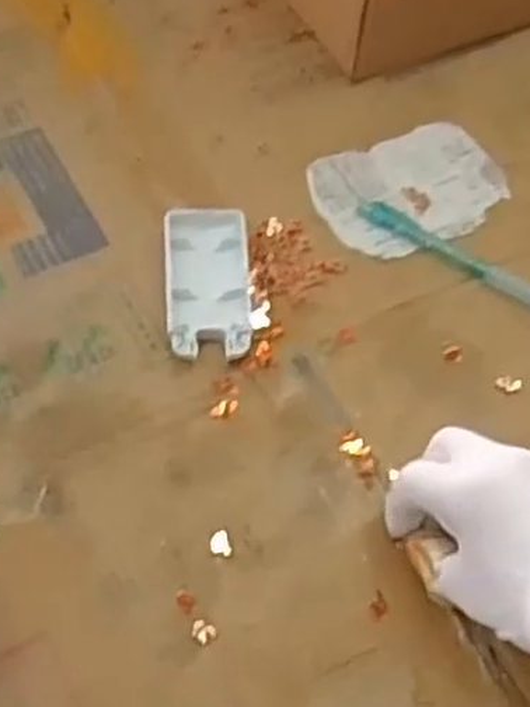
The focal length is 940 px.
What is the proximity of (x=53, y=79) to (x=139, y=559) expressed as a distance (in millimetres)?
317

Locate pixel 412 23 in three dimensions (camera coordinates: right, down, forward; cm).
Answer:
(8.9, -19.9, 59.0)

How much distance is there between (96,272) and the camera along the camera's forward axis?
1.723 ft

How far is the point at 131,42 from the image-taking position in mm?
619

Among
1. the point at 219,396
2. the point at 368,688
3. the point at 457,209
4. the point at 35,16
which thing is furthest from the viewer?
the point at 35,16

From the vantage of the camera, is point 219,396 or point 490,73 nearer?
point 219,396

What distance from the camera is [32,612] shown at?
0.43m

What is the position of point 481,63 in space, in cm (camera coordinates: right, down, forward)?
(14.2, -18.9, 64.0)

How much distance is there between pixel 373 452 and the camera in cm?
48.3

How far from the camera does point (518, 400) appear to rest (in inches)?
19.85

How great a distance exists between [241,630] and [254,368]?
0.14 metres

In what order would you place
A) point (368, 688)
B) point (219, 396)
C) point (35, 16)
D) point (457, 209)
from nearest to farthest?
1. point (368, 688)
2. point (219, 396)
3. point (457, 209)
4. point (35, 16)

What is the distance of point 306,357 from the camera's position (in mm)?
509

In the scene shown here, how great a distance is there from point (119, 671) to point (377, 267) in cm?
26.3

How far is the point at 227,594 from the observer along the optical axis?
0.44 m

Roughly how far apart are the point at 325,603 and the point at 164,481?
99 mm

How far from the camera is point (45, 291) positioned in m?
0.52

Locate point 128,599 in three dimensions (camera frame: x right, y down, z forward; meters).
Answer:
(-0.064, 0.116, 0.436)

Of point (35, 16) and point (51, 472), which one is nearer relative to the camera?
point (51, 472)

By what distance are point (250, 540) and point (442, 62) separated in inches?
14.10

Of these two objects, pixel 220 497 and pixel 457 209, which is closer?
pixel 220 497

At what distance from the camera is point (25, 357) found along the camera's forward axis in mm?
493

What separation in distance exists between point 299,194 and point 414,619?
26.0 cm
